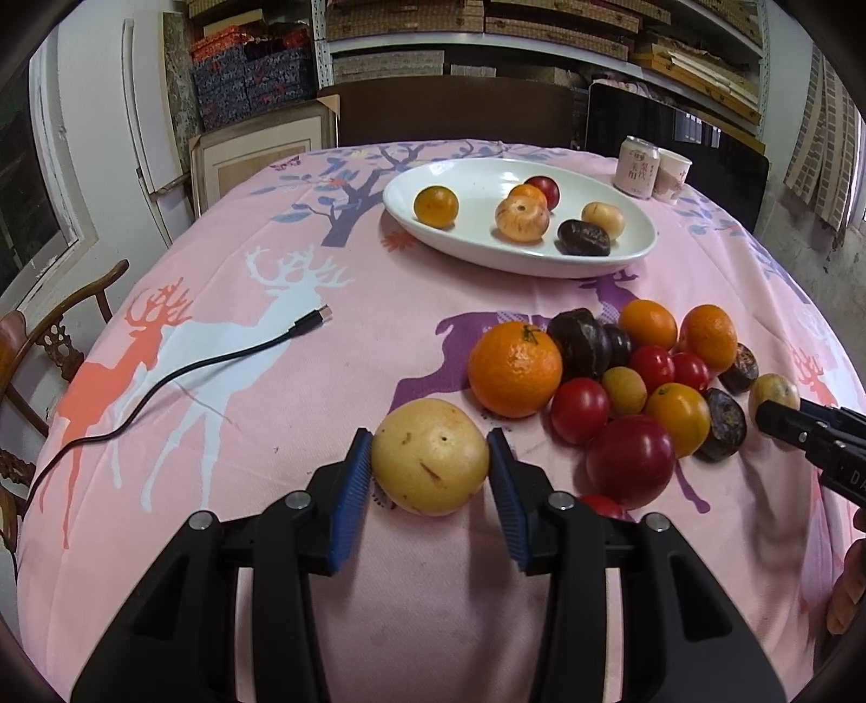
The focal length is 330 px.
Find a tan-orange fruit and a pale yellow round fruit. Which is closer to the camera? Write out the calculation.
Tan-orange fruit: at (515, 364), depth ≈ 13.9 cm
Pale yellow round fruit: at (431, 457), depth ≈ 10.1 cm
Depths: 10.1 < 13.9
Closer: pale yellow round fruit
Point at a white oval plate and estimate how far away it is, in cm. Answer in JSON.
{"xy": [479, 181], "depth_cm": 34.9}
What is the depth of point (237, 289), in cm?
22.5
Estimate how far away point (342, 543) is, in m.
0.070
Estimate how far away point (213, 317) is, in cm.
20.3
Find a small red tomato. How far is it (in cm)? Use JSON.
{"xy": [582, 406], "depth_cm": 13.5}
